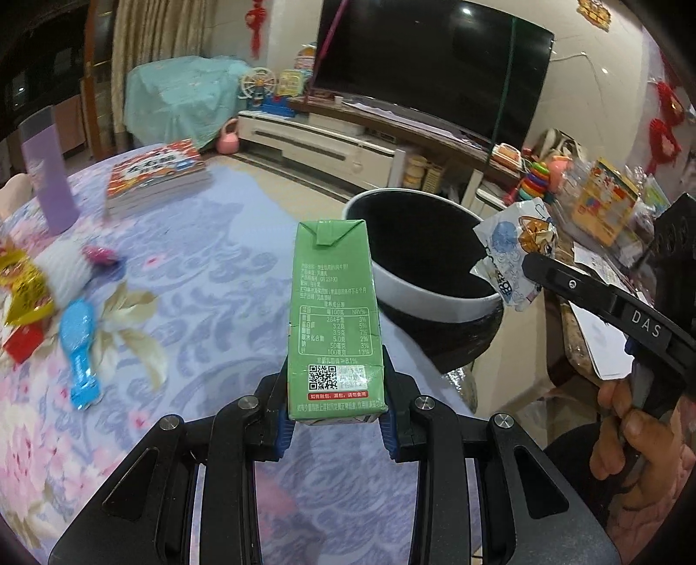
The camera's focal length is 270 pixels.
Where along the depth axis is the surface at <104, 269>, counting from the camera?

8.0 inches.

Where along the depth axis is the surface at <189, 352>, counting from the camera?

6.7 inches.

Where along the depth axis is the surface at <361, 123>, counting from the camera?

44.4 inches.

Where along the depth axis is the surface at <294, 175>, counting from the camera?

57.4 inches.

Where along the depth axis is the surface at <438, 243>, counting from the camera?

14.6 inches.

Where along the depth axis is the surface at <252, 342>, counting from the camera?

7.3 inches.

